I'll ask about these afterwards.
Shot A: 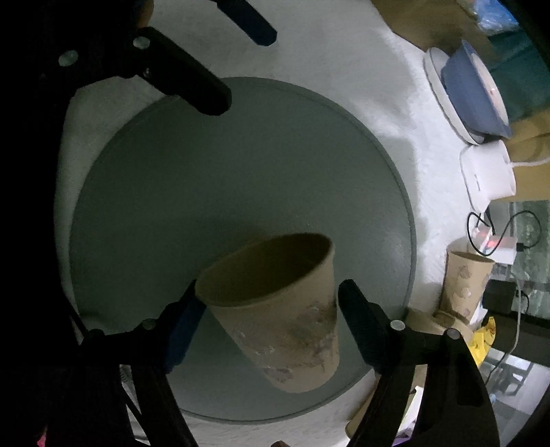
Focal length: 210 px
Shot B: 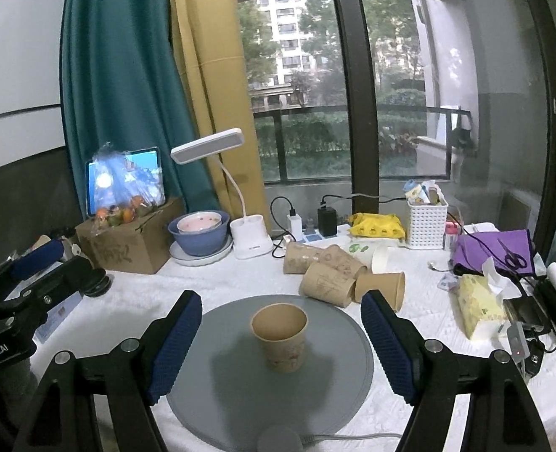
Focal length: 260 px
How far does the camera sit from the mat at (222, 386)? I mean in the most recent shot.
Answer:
0.311 m
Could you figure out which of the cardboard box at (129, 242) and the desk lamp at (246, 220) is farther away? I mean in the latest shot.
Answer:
The desk lamp
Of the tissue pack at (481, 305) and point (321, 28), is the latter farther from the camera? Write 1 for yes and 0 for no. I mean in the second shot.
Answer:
1
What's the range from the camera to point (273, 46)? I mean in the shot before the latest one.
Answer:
0.143 m
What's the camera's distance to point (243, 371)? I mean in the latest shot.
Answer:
0.334 m
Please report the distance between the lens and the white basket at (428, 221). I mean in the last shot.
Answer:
0.541 m
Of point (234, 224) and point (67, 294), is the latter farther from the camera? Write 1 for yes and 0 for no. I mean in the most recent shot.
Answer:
0
